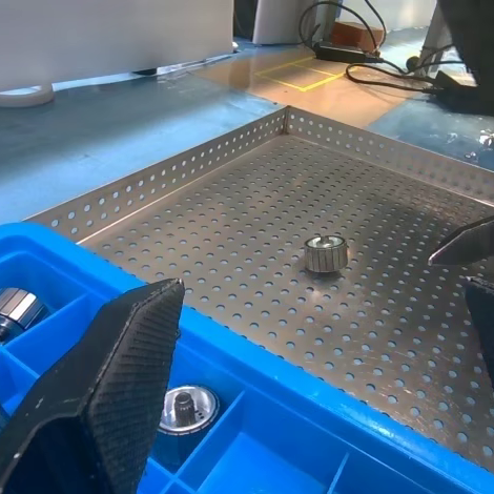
Input: Tell me the width of the metal roller @ (326, 254) in the real world.
Output: Close to 3.5 cm.
Input: Find the distance between the blue tray and the camera.
Output: It's 19.8 cm away.
Input: Please tell me the depth of the metal roller @ (326, 254) as seen from the camera.
Output: Its depth is about 33.0 cm.
